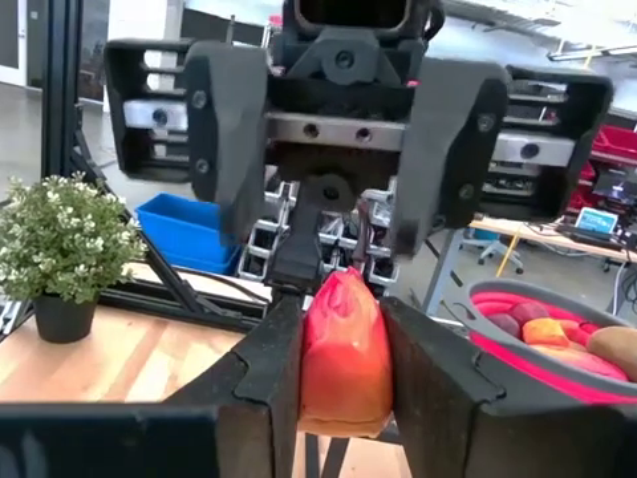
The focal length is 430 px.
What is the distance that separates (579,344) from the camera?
46.7 cm

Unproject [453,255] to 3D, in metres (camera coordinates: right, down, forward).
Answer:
(0.830, 0.103, 2.708)

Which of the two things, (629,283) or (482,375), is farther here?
(629,283)

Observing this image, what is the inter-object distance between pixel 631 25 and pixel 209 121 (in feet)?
19.570

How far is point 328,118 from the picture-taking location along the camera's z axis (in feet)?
0.548

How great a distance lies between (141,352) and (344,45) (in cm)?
53.4

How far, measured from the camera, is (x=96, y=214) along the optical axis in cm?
50.2

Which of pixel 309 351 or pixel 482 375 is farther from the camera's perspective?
pixel 309 351

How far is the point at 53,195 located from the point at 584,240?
2.525m

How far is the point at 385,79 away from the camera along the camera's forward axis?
16.9cm

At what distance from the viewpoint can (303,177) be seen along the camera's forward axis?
19.0 centimetres

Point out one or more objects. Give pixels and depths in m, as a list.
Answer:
- red-orange fruit (340,347): 0.092 m

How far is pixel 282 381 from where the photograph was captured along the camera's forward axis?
0.218 feet

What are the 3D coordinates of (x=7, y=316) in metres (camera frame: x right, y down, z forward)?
(-0.421, 0.105, 0.553)

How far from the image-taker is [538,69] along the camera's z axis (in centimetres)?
15.1

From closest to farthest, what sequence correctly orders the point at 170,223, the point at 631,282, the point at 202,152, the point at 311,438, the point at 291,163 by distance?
the point at 202,152, the point at 291,163, the point at 311,438, the point at 170,223, the point at 631,282

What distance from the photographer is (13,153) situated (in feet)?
11.996
